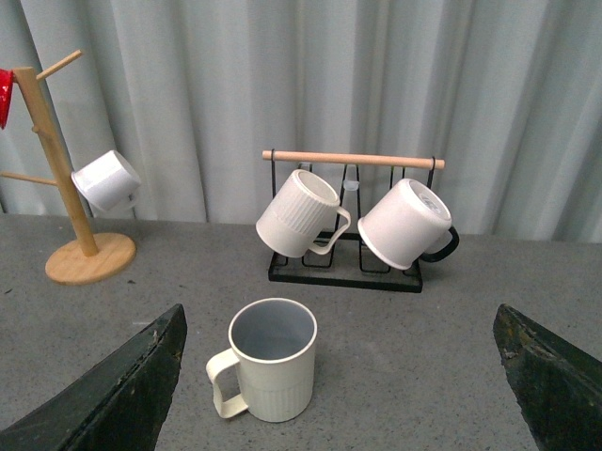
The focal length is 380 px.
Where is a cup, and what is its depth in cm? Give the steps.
Pixel: (273, 333)
Edges: (256, 416), (265, 298)
Apparent size = sqrt((265 - 256)^2 + (416 - 298)^2) = 118 px
Physical size ≈ 11.5 cm
Distance from the camera = focal length * physical size / apparent size = 380 * 11.5 / 118 = 37.0 cm
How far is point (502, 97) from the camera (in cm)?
56.5
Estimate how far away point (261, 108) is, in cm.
58.8
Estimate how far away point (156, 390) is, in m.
0.08
